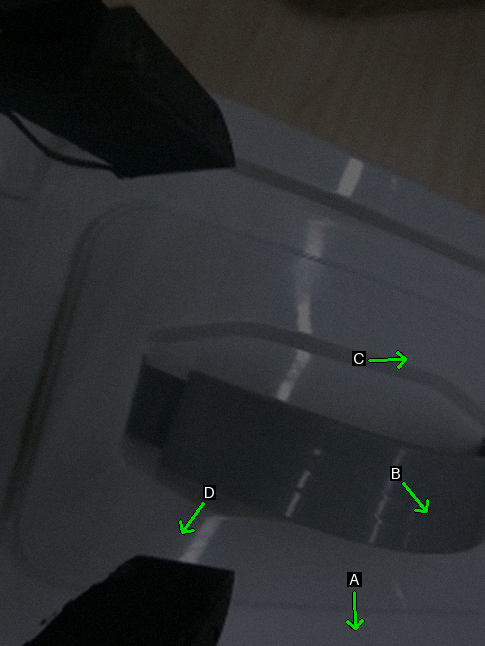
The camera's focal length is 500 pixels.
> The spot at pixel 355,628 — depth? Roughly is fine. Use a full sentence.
Looking through the camera, the spot at pixel 355,628 is about 162 millimeters away.
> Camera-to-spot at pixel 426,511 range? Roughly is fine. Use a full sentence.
The z-distance from the camera to the spot at pixel 426,511 is 118 millimeters.
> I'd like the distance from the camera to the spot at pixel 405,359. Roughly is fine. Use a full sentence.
The estimated depth of the spot at pixel 405,359 from the camera is 173 millimeters.
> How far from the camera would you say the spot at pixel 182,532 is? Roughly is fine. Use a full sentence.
From where the picture was taken, the spot at pixel 182,532 is about 140 millimeters away.
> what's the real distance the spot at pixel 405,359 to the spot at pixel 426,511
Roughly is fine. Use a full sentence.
The actual distance between the spot at pixel 405,359 and the spot at pixel 426,511 is close to 65 millimeters.
